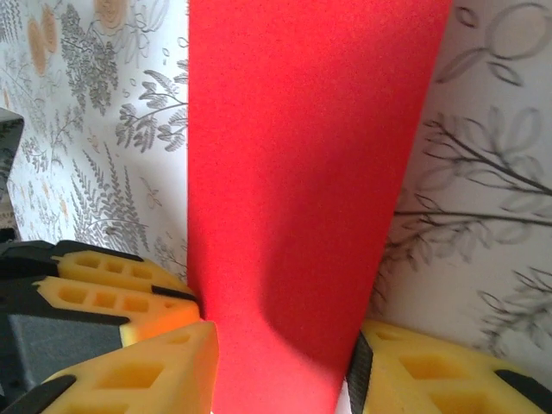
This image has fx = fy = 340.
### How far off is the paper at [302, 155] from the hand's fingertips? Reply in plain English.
Measured from the fingertips, the paper at [302, 155] is 0.050 m away.

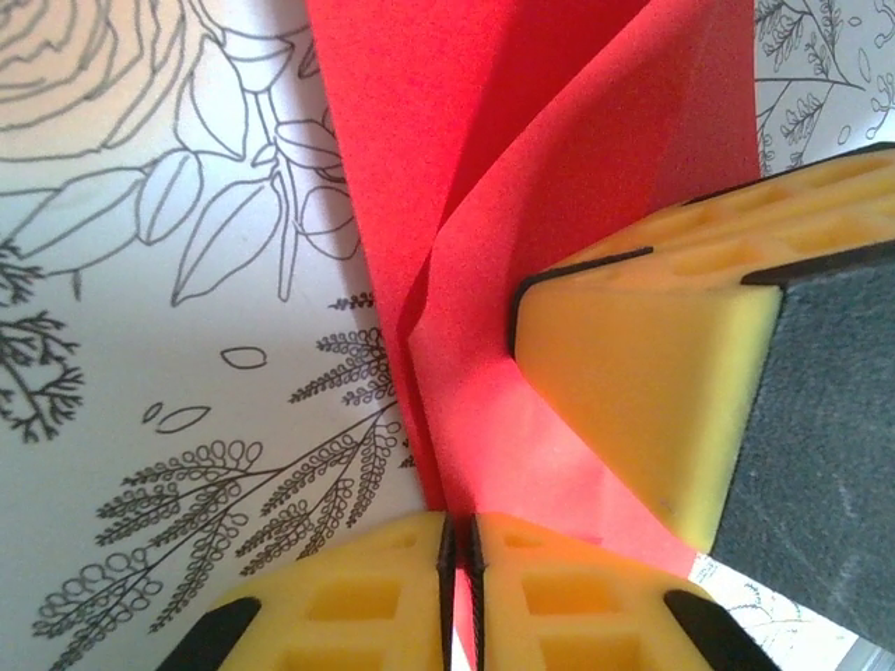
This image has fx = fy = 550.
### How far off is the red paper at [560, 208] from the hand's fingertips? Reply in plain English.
Measured from the fingertips, the red paper at [560, 208] is 0.058 m away.

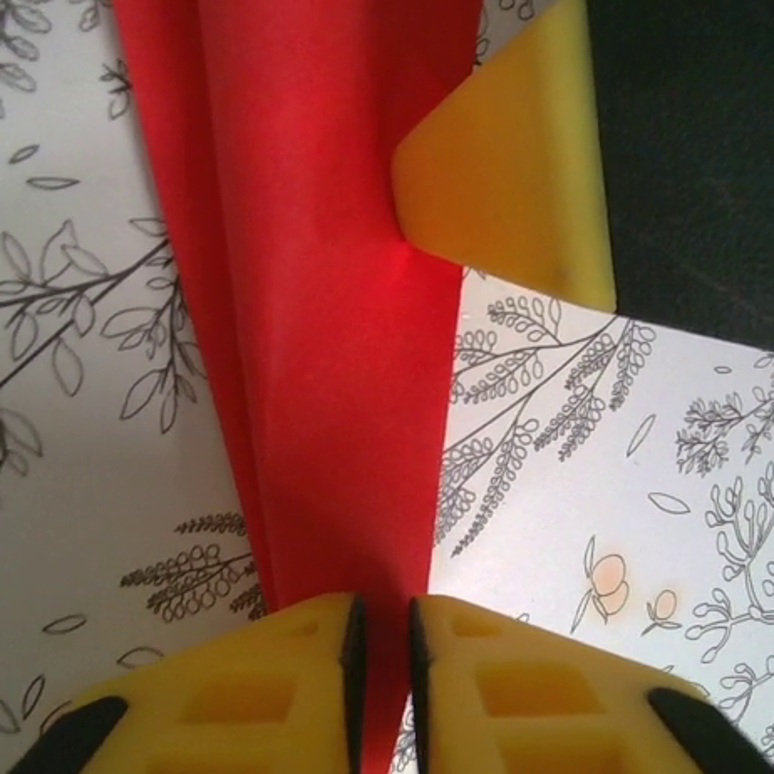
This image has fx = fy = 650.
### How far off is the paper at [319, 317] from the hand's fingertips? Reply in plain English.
Measured from the fingertips, the paper at [319, 317] is 0.045 m away.

